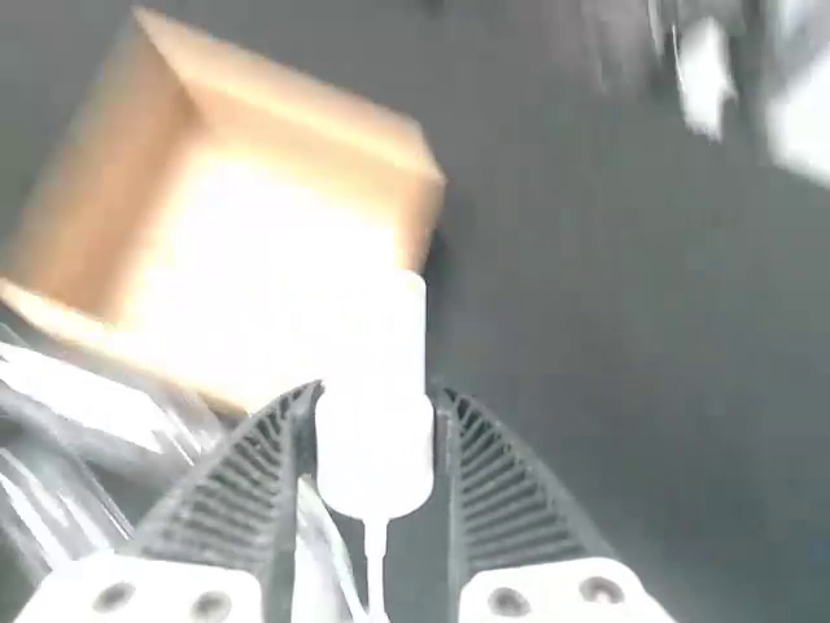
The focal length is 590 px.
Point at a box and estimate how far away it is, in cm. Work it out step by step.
Pixel: (232, 260)
Opposite edges: (57, 154), (353, 277)
Apparent size = sqrt((353 - 57)^2 + (277 - 154)^2) = 321 px
Physical size ≈ 18.4 cm
Distance = focal length * physical size / apparent size = 590 * 18.4 / 321 = 33.8 cm
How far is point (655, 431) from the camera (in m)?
0.321
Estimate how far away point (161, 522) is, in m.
0.087
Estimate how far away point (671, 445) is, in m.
0.319
